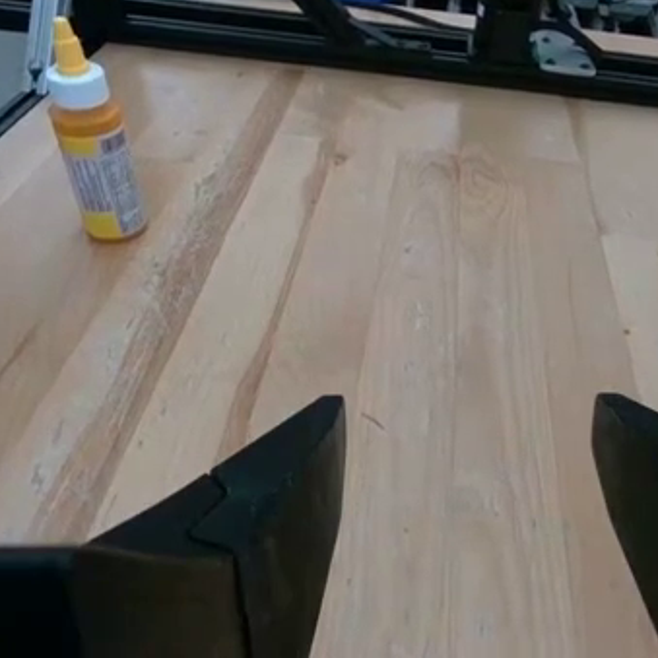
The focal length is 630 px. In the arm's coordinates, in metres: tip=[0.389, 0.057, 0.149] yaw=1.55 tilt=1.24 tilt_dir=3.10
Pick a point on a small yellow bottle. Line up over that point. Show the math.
Small yellow bottle: at (86, 117)
Spot straight below the gripper: below the picture
Gap right in the picture ≈ -0.171 m
Gap up in the picture ≈ 0.231 m
Picture right, in the arm's axes = (cos(yaw), sin(yaw)) = (cos(1.55), sin(1.55)) = (0.021, 1.000)
Picture up, in the arm's axes = (-sin(yaw), cos(yaw)) = (-1.000, 0.021)
Move = gap right * picture right + gap up * picture up = -0.171 * (0.021, 1.000) + 0.231 * (-1.000, 0.021) = (-0.235, -0.166) m
Goal = tip + move = (0.389, 0.057) + (-0.235, -0.166) = (0.154, -0.109) m
Distance to move = sqrt((-0.235)^2 + (-0.166)^2) = 0.288 m
Lined up before moving (within 0.02 m)? 0.288 >= 0.02, so no
